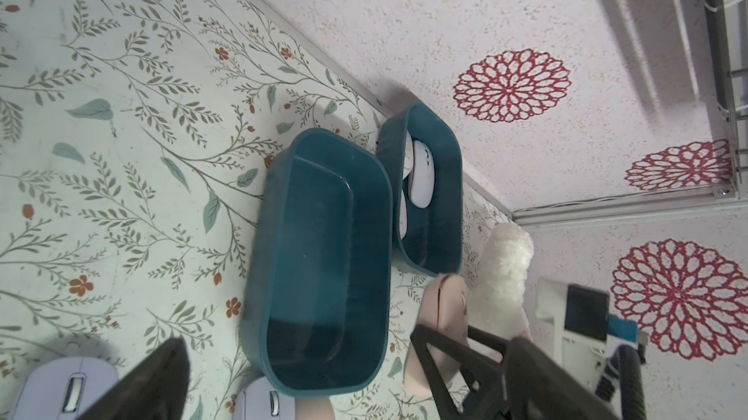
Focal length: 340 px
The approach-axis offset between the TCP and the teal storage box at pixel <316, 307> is 22.6 cm.
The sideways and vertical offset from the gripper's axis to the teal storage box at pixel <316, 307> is 4.2 cm left and 23.9 cm down.
